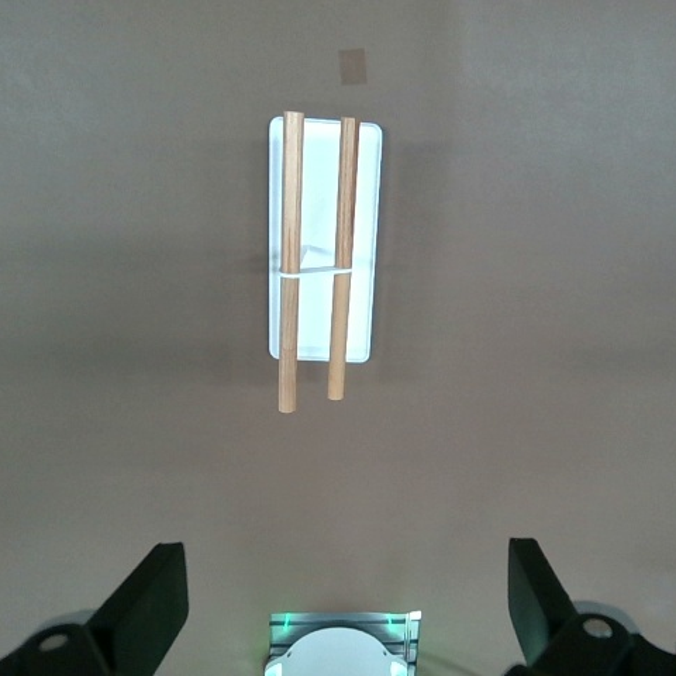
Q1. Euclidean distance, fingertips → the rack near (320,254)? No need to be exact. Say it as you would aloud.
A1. forty-one centimetres

